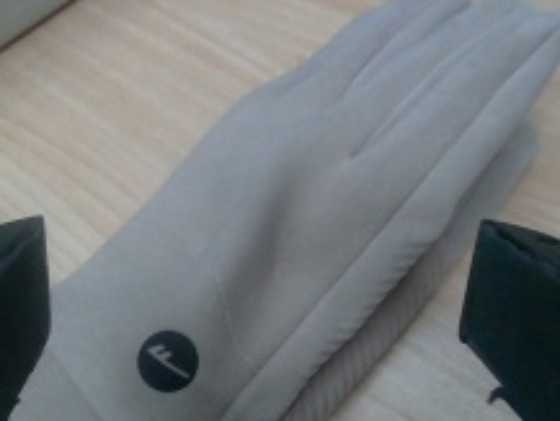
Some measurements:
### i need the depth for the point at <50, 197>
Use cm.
roughly 21.2 cm

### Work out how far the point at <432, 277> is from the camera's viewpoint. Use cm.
roughly 17.9 cm

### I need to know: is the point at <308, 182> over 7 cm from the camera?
yes

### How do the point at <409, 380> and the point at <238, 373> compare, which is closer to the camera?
the point at <238, 373>

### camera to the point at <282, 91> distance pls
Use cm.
roughly 19.4 cm

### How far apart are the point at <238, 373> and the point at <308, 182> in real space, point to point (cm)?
roughly 5.7 cm

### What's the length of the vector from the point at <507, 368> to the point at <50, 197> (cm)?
roughly 17.7 cm

